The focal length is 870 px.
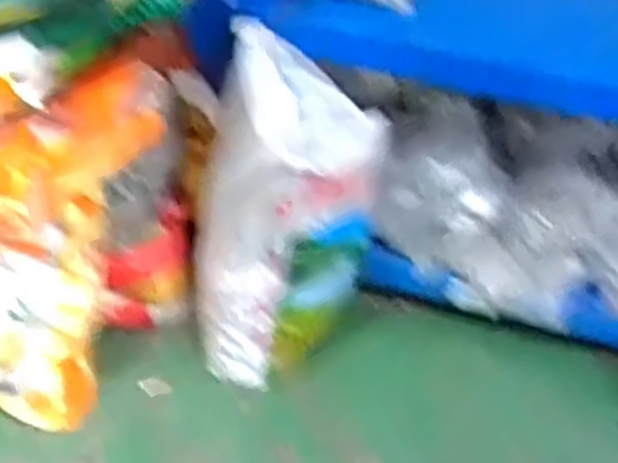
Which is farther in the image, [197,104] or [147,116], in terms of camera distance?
[197,104]

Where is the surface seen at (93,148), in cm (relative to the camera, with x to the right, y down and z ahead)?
(-32.7, -12.6, 130.9)

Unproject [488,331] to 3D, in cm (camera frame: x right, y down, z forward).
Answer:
(31.9, 18.1, 160.3)

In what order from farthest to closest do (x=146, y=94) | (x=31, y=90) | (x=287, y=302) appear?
(x=287, y=302), (x=146, y=94), (x=31, y=90)

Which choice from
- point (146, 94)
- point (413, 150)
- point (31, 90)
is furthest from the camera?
point (413, 150)

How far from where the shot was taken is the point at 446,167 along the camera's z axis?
170.0 centimetres

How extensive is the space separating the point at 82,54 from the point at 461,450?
2.939 ft

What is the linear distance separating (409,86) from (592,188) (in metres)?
0.37

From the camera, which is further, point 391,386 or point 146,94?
point 391,386

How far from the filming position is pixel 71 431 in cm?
140.8

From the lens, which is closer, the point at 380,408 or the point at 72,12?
the point at 72,12

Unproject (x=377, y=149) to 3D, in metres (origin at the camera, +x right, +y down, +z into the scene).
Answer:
(0.115, -0.139, 1.535)

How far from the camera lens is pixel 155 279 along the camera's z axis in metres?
1.63

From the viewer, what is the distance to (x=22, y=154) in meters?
1.19

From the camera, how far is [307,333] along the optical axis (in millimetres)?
1502

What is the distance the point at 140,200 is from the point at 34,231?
338mm

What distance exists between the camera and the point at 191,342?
167.1 centimetres

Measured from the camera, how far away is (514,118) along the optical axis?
5.498ft

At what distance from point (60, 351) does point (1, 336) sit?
4.09 inches

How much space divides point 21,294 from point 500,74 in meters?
0.94

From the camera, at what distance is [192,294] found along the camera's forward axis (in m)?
1.67

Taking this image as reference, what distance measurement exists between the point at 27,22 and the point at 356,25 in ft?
1.98

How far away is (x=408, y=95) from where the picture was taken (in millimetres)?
1638
